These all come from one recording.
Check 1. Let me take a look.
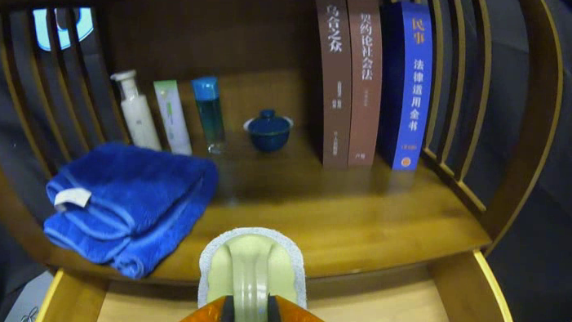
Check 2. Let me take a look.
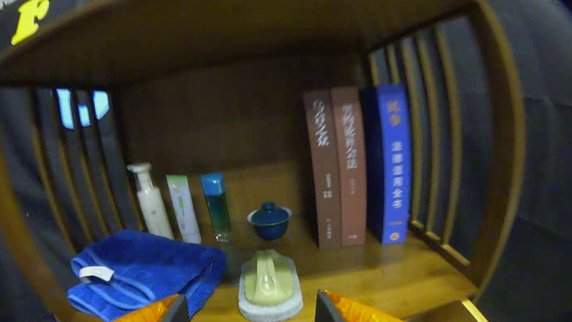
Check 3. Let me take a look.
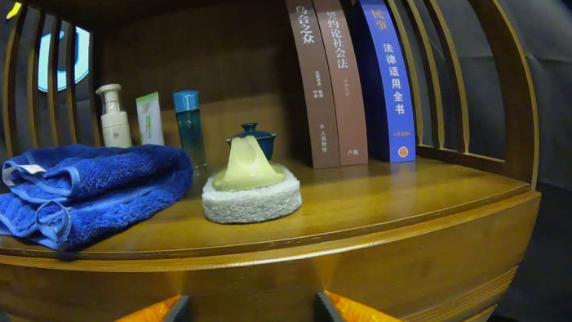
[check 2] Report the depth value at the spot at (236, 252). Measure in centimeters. 41.4
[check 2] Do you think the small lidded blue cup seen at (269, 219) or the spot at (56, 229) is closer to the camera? small lidded blue cup seen at (269, 219)
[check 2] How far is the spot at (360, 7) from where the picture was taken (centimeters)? 24.6
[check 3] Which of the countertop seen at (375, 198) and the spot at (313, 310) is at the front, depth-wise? spot at (313, 310)
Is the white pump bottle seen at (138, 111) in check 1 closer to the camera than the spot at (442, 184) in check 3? no
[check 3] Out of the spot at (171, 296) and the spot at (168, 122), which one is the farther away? spot at (168, 122)
